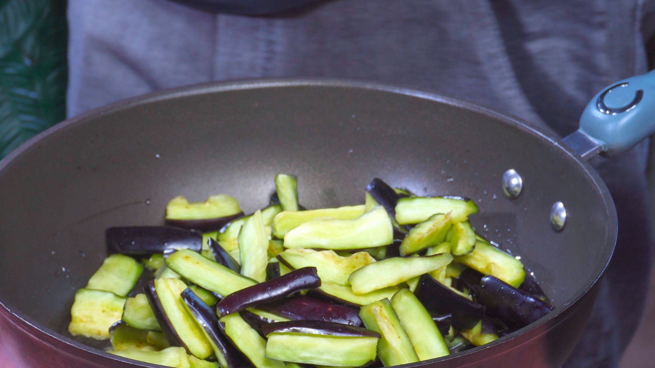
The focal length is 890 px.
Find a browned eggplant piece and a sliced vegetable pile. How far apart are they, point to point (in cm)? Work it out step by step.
Browned eggplant piece: at (318, 328), depth: about 39.6 cm
Sliced vegetable pile: at (303, 284), depth: about 42.2 cm
Offset in the image plane: about 1.8 cm
Depth offset = 42.2 - 39.6 = 2.6 cm
Total distance = sqrt(offset in the image plane^2 + depth offset^2) = sqrt(1.8^2 + 2.6^2) = 3.2 cm
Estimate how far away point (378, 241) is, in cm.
48.4
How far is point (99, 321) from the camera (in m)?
0.475
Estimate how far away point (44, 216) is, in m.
0.495
